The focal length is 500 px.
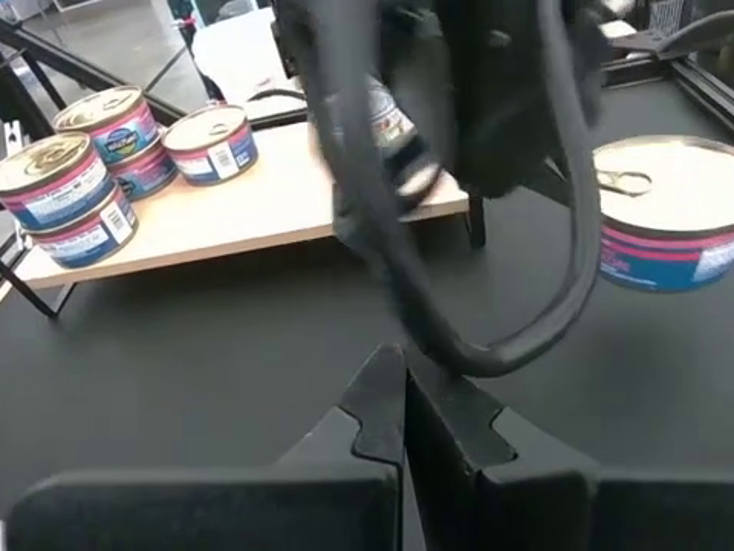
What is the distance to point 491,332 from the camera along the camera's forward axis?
333 millimetres

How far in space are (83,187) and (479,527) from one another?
0.410 meters

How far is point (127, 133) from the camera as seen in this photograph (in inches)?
17.54

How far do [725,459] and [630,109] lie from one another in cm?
36.9

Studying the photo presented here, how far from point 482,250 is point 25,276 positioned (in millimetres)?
393

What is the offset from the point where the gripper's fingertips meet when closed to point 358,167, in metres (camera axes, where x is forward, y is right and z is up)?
(-0.032, -0.010, 0.036)

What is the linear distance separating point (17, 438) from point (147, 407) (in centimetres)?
10.2

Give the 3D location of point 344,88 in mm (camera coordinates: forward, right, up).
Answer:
(75, -3, 28)

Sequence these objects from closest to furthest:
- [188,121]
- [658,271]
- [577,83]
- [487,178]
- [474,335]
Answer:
[577,83], [487,178], [658,271], [474,335], [188,121]

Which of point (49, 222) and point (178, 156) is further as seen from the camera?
point (178, 156)

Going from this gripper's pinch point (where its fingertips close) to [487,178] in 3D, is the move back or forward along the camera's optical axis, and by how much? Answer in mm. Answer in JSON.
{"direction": "forward", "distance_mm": 52}

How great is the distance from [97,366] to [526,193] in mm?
385

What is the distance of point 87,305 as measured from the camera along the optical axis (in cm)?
45.7

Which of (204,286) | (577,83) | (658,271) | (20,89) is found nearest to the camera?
(577,83)

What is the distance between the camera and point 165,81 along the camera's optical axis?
3.393 m

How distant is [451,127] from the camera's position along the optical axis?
0.153m

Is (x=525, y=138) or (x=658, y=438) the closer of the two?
(x=525, y=138)

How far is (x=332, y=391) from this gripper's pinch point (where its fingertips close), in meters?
0.226

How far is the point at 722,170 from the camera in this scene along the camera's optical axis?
26.0 centimetres

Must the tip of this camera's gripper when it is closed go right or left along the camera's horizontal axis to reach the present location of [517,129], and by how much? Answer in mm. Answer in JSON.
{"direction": "right", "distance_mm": 36}

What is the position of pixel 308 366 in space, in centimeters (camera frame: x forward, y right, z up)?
(34.6, -4.1, -6.3)

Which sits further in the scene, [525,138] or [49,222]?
[49,222]

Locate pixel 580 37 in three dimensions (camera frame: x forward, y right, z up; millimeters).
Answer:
(136, 58, 65)

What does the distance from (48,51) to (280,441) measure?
0.488 meters

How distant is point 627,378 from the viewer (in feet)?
0.940

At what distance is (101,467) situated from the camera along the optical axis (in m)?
0.321

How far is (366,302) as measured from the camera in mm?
379
